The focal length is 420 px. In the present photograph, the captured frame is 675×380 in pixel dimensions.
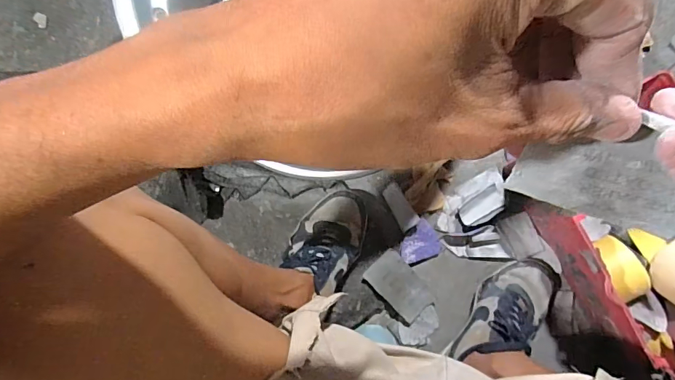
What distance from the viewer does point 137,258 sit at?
23.3cm

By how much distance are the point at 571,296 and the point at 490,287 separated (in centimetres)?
13.6

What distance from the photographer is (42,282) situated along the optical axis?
0.20m

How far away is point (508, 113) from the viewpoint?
0.374ft

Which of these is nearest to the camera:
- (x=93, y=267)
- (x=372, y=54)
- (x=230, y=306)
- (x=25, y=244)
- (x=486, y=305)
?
(x=372, y=54)

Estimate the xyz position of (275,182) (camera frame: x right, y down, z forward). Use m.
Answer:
(-0.101, -0.012, 0.677)

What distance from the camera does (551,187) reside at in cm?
17.0

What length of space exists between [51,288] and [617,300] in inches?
22.16

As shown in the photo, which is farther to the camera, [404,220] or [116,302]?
[404,220]

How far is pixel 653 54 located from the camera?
676mm

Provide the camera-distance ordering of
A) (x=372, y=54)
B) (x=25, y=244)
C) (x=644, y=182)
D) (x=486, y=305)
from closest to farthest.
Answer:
(x=372, y=54)
(x=644, y=182)
(x=25, y=244)
(x=486, y=305)

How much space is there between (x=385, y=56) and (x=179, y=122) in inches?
2.06

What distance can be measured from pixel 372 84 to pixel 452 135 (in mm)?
30

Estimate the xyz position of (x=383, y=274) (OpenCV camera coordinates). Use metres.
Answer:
(0.073, 0.133, 0.658)

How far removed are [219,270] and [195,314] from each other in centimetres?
7.7

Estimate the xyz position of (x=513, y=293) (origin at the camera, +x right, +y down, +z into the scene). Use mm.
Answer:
(263, 155, 624)

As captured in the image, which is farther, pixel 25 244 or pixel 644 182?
pixel 25 244

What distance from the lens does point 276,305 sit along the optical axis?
0.49 meters

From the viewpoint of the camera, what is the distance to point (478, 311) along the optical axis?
60.8 cm

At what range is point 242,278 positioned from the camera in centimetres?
40.3

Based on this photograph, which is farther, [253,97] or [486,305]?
[486,305]

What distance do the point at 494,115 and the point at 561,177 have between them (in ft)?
0.24

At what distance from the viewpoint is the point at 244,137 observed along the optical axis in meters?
0.11
